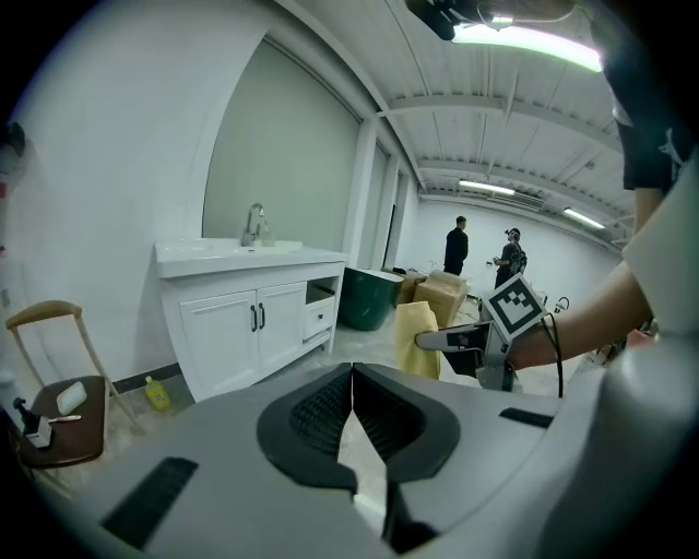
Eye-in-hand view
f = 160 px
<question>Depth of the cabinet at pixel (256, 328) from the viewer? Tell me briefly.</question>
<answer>In this image, the depth of the cabinet at pixel (256, 328) is roughly 657 mm.</answer>
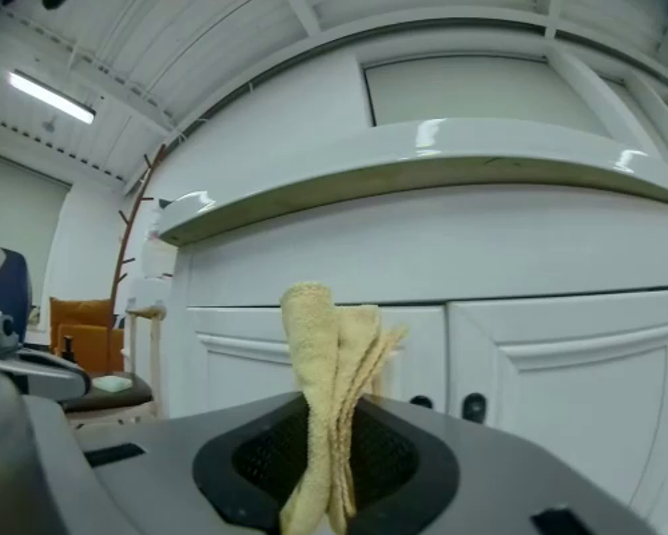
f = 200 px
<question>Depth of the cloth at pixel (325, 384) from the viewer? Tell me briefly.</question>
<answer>In this image, the depth of the cloth at pixel (325, 384) is roughly 85 mm.</answer>
